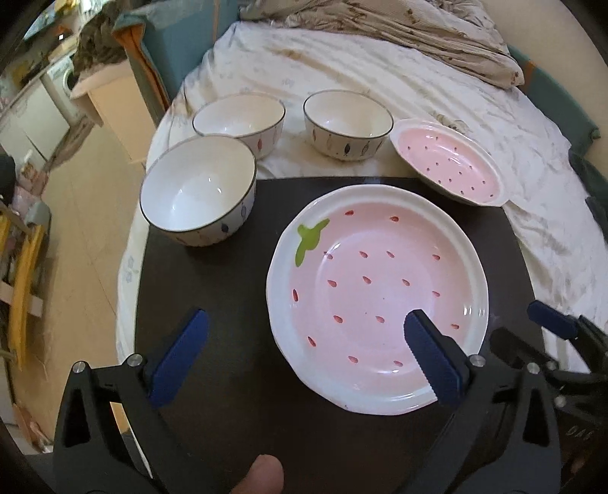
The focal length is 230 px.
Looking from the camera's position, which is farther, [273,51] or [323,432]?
[273,51]

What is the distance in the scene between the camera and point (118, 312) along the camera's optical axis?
188 mm

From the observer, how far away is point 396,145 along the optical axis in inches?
10.51

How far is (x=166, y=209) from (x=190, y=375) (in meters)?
0.158

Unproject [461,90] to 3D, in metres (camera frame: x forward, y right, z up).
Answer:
(0.409, 0.405, 0.401)

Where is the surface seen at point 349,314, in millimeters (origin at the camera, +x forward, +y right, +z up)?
(181, 35, -56)

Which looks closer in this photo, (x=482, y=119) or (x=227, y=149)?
(x=227, y=149)

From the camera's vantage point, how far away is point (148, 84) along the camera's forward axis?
28.1 centimetres

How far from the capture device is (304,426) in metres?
0.152

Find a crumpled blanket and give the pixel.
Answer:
(399,34)

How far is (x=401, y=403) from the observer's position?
124 millimetres

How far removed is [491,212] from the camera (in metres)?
0.257

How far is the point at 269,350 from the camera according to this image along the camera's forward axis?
0.180 meters

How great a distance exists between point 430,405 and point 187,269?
0.270 meters

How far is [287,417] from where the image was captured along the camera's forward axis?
155 mm

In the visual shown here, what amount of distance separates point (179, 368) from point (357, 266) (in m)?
0.162

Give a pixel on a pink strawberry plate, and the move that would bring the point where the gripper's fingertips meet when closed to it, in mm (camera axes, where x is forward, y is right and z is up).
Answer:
[380, 289], offset (64, 65, -5)

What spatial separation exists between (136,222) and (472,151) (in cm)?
51.4

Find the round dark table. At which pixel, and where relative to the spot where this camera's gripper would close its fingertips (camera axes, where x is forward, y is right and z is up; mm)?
[212,289], offset (70, -86, -7)

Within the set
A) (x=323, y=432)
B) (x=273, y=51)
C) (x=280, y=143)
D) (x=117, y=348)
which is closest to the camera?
(x=323, y=432)
